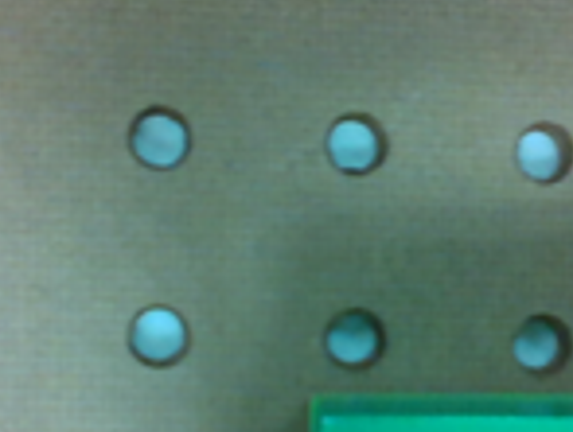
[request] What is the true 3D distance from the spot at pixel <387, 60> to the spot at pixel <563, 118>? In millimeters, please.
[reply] 25 mm
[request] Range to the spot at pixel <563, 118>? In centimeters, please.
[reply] 16.1 cm
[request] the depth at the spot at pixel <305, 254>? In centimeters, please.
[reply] 15.7 cm
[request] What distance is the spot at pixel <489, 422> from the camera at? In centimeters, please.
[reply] 12.6 cm
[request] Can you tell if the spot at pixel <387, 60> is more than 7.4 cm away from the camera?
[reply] yes
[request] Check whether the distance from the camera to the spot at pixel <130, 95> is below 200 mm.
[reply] yes
